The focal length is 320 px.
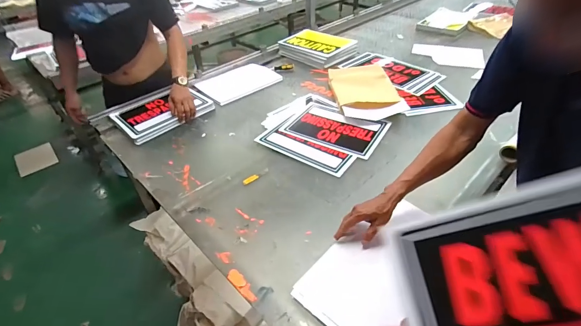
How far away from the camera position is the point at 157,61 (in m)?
1.491

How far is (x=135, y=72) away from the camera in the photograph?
1416 millimetres

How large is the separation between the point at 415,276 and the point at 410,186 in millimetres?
443

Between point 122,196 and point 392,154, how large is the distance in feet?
6.350

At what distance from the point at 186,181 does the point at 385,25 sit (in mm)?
1673

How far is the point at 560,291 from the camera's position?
0.264 m

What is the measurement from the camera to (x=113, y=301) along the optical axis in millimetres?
1711

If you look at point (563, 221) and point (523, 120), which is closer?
point (563, 221)

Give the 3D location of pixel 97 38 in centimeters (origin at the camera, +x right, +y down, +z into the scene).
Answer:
(-80.3, -52.0, 132.0)

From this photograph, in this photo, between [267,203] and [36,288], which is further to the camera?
[36,288]

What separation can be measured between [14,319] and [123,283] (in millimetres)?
482

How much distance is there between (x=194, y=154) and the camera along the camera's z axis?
43.92 inches

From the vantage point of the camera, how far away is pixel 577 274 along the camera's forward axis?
0.261 meters

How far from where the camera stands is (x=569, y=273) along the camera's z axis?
0.265m

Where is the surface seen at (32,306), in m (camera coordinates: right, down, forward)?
(-1.304, 0.731, 1.605)

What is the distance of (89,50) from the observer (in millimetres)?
1347

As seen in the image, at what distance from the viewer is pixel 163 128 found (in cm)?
127.7

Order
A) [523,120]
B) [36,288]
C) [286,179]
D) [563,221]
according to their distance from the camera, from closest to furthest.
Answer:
[563,221], [523,120], [286,179], [36,288]

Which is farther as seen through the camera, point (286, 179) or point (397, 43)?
point (397, 43)

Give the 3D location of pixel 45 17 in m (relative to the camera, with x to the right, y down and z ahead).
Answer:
(-0.964, -0.574, 1.246)

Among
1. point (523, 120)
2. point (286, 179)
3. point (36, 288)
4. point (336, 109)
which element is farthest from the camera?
point (36, 288)

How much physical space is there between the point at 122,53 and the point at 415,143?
4.121ft

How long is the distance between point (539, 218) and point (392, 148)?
2.584 feet
